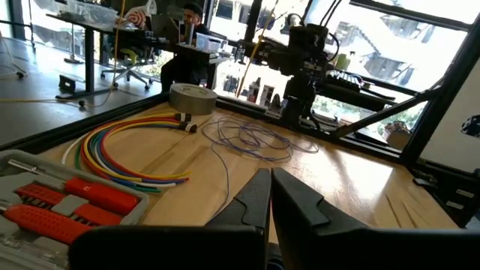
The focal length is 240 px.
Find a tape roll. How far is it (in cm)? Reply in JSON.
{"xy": [192, 98], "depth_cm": 65.3}
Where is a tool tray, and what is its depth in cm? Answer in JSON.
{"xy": [31, 251], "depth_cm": 21.5}
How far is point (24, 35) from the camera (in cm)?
387.7
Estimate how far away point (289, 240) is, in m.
0.074
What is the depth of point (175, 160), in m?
0.438
